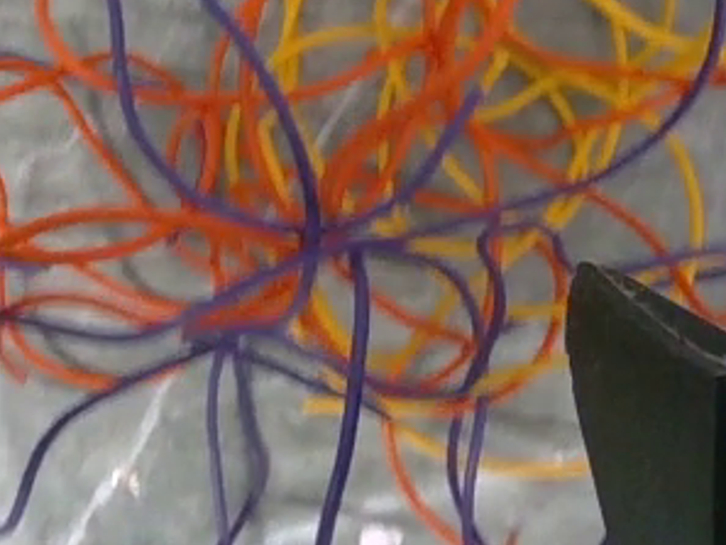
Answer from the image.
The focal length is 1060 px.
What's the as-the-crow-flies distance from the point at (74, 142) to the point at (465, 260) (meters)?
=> 0.075 meters.
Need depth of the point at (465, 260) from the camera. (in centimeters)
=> 19.7 centimeters.
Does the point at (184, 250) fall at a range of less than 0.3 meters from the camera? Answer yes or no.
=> Yes.
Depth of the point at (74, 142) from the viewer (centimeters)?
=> 19.0 centimeters.
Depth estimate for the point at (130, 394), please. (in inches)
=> 7.9 inches.
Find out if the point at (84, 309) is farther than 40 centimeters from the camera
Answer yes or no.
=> No.
